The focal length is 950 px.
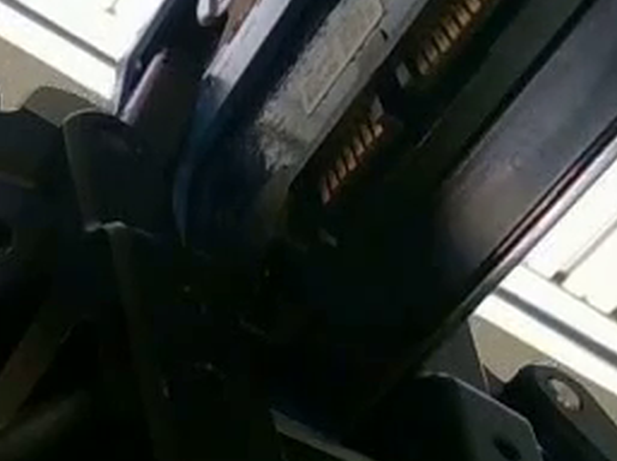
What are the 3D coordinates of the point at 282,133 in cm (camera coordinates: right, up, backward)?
(-0.3, 1.2, -11.5)

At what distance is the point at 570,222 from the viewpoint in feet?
1.561

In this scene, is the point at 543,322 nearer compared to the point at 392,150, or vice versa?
the point at 392,150

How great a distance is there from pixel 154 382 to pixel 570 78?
0.158 feet

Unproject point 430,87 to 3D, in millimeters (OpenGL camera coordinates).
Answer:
(12, 15, -98)

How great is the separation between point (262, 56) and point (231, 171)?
0.053ft

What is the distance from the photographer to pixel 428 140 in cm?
9.8

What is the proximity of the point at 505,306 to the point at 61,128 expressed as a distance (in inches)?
16.21

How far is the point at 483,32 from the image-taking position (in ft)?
0.309

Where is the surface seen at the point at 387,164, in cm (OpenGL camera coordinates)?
(0.8, 0.7, -10.0)

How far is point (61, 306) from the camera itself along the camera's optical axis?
93mm

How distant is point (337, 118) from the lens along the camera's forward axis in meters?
0.104

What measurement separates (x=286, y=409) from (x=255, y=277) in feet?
0.050

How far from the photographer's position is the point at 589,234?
1.575 feet

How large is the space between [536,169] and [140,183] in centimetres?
4.5

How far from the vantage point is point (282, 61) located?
4.84 inches

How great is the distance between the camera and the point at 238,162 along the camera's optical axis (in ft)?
0.398

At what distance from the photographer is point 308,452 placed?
9.0 cm

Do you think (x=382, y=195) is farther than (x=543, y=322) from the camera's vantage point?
No
